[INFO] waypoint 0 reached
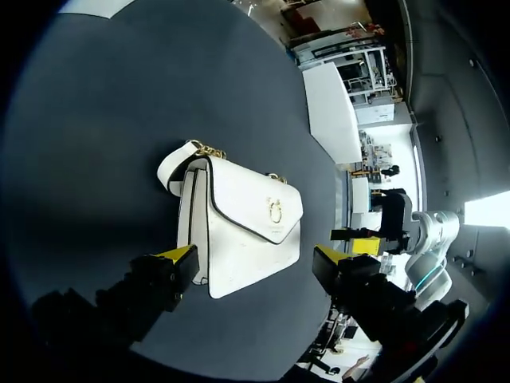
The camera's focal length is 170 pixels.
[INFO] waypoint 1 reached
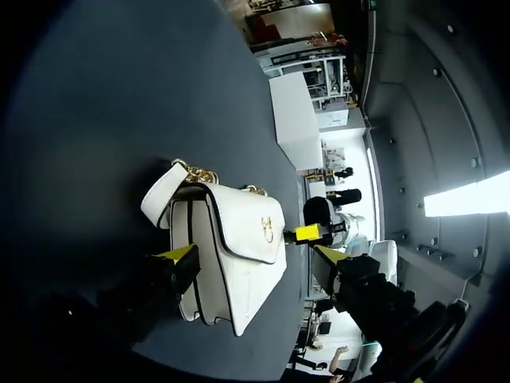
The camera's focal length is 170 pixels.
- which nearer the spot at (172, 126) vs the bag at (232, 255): bag at (232, 255)
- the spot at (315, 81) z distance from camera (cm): 288.4
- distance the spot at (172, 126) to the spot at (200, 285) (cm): 15.6
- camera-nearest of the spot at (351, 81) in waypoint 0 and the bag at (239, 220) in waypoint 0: bag at (239, 220) in waypoint 0
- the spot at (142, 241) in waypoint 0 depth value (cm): 14.1
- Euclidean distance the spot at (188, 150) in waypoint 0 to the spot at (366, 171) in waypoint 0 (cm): 540.8
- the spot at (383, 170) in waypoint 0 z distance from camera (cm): 377.9
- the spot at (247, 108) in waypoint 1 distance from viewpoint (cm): 35.1
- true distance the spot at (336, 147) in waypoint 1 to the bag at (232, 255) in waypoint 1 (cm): 560.2
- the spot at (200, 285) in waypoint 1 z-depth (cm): 11.7
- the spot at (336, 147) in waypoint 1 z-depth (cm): 486.6
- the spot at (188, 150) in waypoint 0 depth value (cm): 16.5
